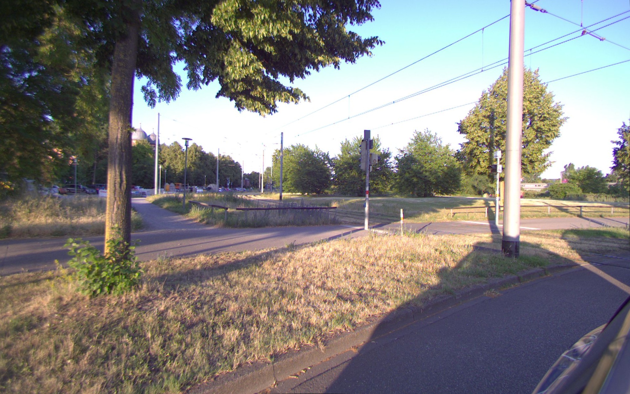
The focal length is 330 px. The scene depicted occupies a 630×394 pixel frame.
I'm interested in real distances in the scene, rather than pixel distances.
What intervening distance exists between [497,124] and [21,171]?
27430 mm

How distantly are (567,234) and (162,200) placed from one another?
84.0ft

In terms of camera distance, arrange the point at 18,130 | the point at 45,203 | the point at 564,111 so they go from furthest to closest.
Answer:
1. the point at 564,111
2. the point at 18,130
3. the point at 45,203

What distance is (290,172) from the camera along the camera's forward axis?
54752mm

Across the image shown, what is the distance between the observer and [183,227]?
11389 millimetres

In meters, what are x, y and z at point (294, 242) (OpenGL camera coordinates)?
(-0.45, -1.33, -9.12)

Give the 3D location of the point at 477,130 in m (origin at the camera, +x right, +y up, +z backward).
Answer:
(10.51, 3.82, -20.51)

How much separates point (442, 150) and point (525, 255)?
42.8 metres

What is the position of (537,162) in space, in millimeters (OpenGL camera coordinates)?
(14791, 1922, -21257)

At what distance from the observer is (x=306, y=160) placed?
171 ft

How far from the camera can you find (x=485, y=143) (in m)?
24.6

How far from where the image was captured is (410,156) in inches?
1865

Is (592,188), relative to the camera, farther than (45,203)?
Yes

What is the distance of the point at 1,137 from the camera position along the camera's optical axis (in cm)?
1778

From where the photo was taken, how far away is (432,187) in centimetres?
4740

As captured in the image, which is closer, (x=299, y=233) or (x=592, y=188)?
(x=299, y=233)

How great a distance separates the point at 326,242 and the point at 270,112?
4.86 m

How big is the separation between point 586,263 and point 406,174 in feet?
137

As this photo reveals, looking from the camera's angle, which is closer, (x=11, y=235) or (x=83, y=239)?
(x=83, y=239)

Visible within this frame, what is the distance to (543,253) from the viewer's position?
7.61m

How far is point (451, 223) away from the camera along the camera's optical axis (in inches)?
645

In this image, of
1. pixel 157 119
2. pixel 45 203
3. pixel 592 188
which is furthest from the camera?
pixel 592 188

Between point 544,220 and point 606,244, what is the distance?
8.45 meters
